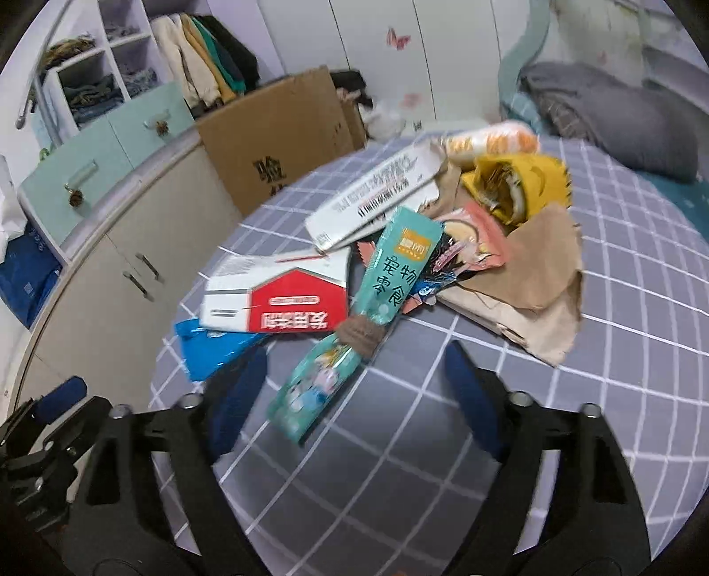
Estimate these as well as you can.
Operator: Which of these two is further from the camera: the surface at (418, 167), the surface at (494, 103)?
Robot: The surface at (494, 103)
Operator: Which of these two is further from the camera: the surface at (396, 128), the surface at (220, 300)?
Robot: The surface at (396, 128)
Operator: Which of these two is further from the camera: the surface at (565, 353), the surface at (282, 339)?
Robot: The surface at (282, 339)
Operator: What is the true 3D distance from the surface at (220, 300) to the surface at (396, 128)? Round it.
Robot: 127 cm
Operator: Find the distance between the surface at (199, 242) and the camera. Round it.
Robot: 84 cm
